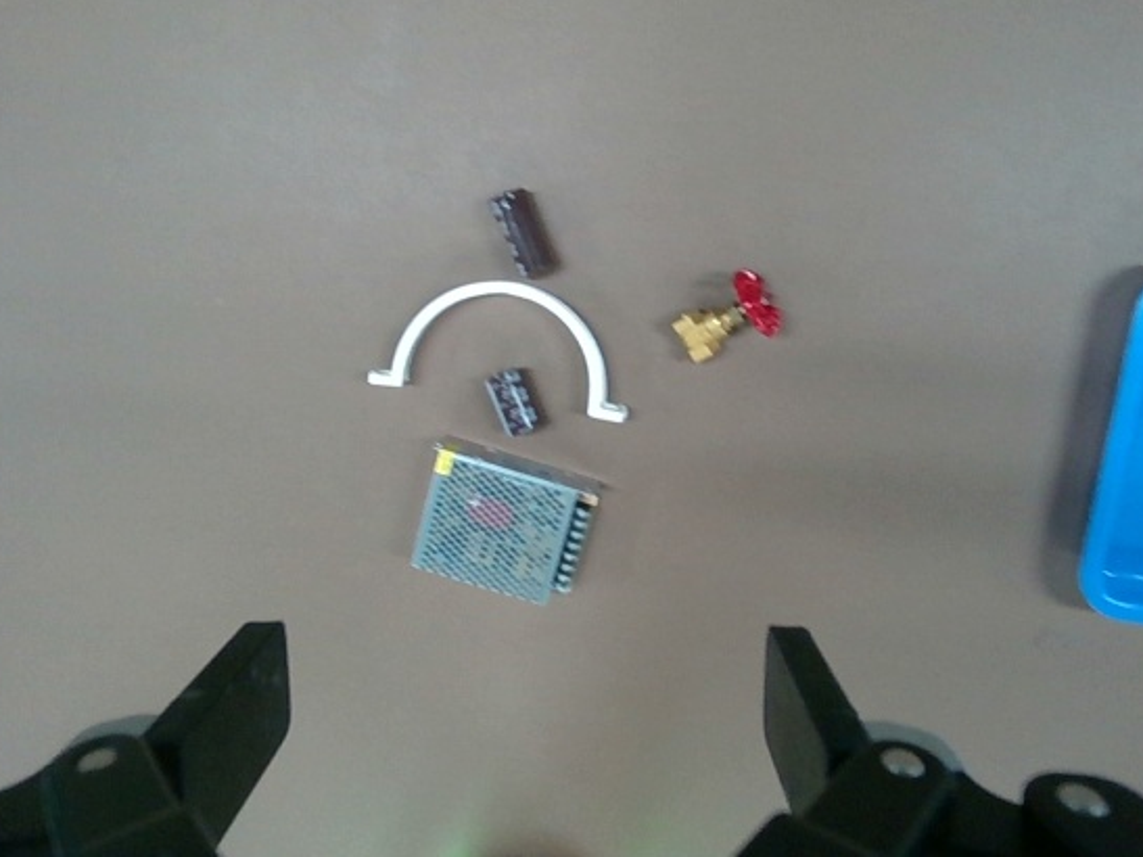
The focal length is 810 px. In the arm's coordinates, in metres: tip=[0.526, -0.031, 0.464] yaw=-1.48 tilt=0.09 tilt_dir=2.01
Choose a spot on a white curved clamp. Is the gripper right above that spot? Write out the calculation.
White curved clamp: pixel (600, 408)
Where the gripper would land: (618, 370)
Gap right in the picture ≈ -0.013 m
Gap up in the picture ≈ -0.026 m
Picture right, in the arm's axes = (cos(yaw), sin(yaw)) = (cos(-1.48), sin(-1.48)) = (0.091, -0.996)
Picture up, in the arm's axes = (-sin(yaw), cos(yaw)) = (0.996, 0.091)
Move = gap right × picture right + gap up × picture up = -0.013 × (0.091, -0.996) + (-0.026) × (0.996, 0.091) = (-0.027, 0.011) m
New position = tip + move = (0.526, -0.031) + (-0.027, 0.011) = (0.499, -0.020) m
Length of the move = √((-0.027)² + 0.011²) = 0.029 m
Lined up (within 0.02 m)? 0.029 ≥ 0.02, so no
